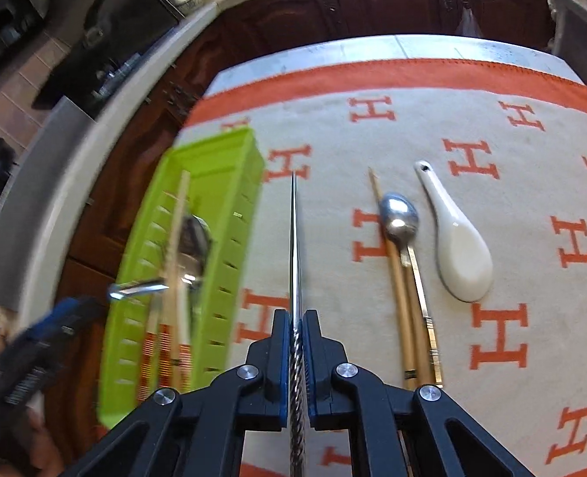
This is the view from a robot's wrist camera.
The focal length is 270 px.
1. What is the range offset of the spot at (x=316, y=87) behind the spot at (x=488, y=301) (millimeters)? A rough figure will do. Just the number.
162
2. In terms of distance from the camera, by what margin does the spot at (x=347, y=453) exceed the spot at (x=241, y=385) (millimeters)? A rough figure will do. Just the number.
66
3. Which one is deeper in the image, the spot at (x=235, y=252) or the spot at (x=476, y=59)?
spot at (x=476, y=59)
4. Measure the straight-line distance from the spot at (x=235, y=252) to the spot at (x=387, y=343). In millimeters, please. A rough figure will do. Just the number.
136
